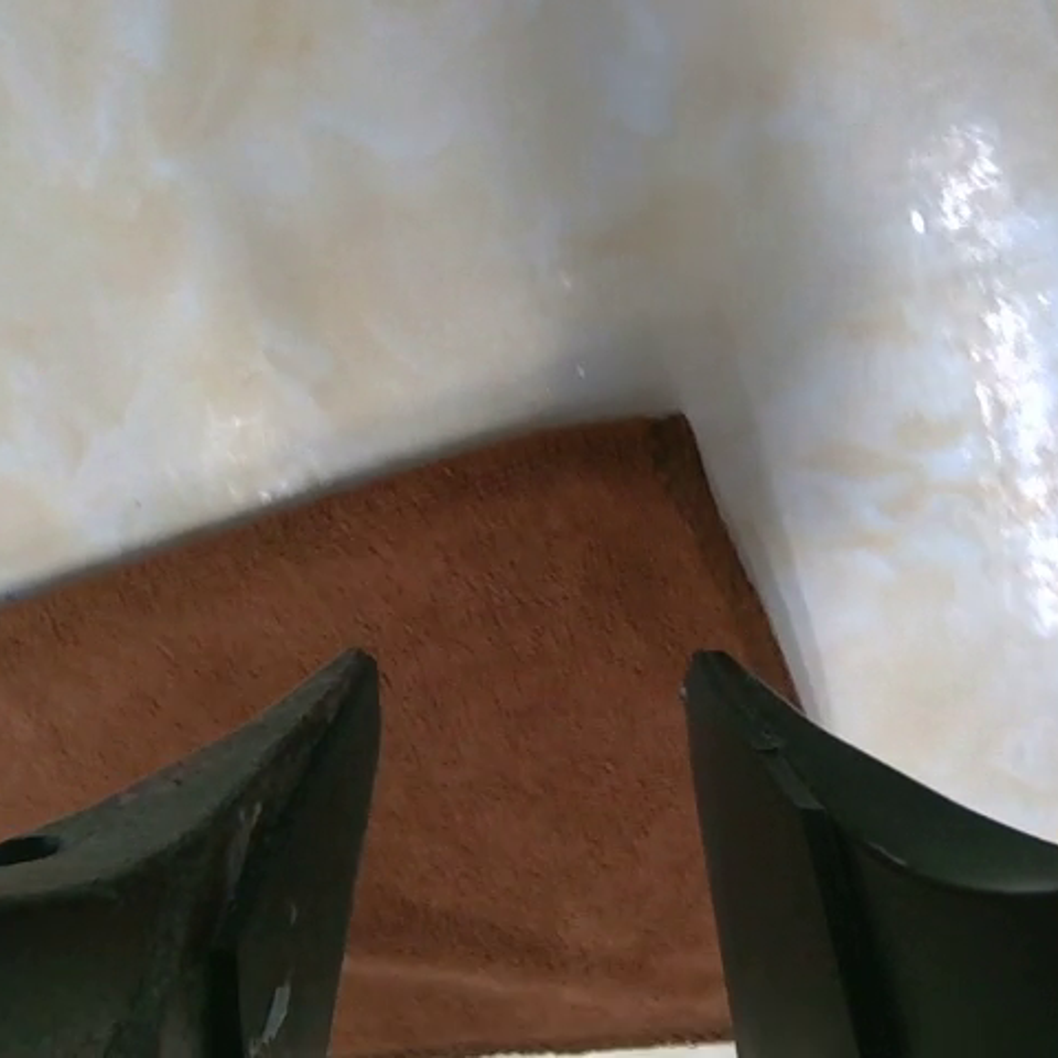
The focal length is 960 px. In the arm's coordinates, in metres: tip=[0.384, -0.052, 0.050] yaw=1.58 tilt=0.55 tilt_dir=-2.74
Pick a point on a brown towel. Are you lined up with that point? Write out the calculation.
Brown towel: at (525, 567)
Spot straight below the gripper: (583, 580)
Gap right in the image ≈ -0.011 m
Gap up in the image ≈ 0.002 m
Image right, in the arm's axes = (cos(yaw), sin(yaw)) = (cos(1.58), sin(1.58)) = (-0.009, 1.000)
Image up, in the arm's axes = (-sin(yaw), cos(yaw)) = (-1.000, -0.009)
Move = gap right · image right + gap up · image up = -0.011 · (-0.009, 1.000) + 0.002 · (-1.000, -0.009) = (-0.002, -0.011) m
Goal = tip + move = (0.384, -0.052) + (-0.002, -0.011) = (0.382, -0.063) m
Length of the move = √((-0.002)² + (-0.011)²) = 0.011 m
Lined up (within 0.02 m)? 0.011 < 0.02, so yes
